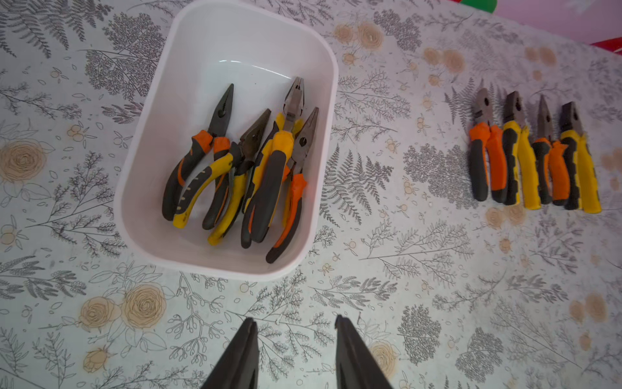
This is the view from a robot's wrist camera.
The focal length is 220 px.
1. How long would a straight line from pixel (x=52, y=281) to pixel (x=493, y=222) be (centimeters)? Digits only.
50
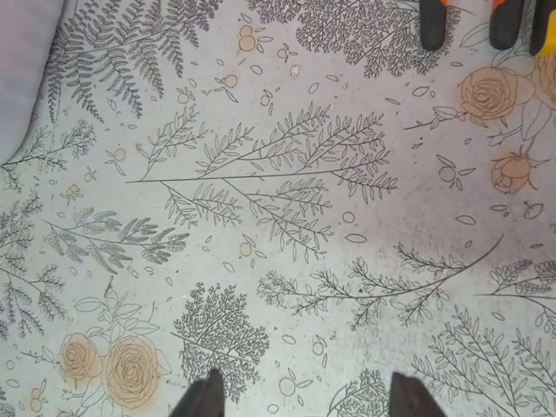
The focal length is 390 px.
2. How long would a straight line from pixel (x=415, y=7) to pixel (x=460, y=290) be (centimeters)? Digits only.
14
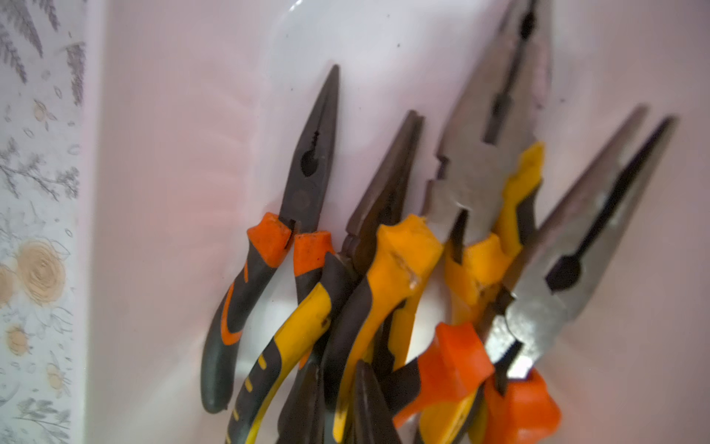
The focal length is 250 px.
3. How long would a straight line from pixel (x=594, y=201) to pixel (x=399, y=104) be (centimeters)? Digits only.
7
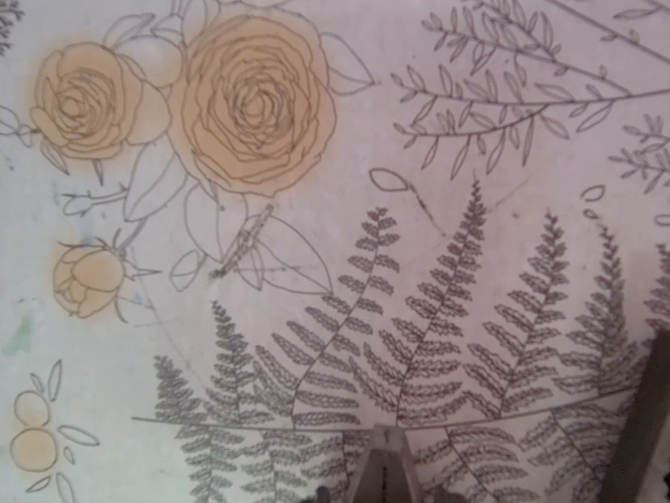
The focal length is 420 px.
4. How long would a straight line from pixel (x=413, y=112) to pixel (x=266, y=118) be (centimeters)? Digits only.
3
